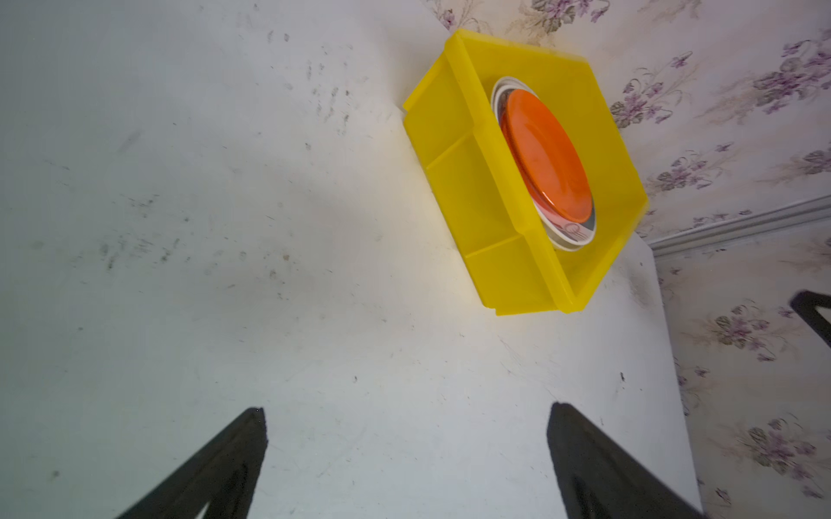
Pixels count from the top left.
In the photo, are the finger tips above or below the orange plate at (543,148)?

below

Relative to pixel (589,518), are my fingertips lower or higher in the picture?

higher

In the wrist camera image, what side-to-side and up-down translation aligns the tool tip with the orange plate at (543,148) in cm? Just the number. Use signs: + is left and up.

(-14.7, +4.4)

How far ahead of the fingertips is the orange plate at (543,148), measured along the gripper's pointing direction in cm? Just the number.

26.3

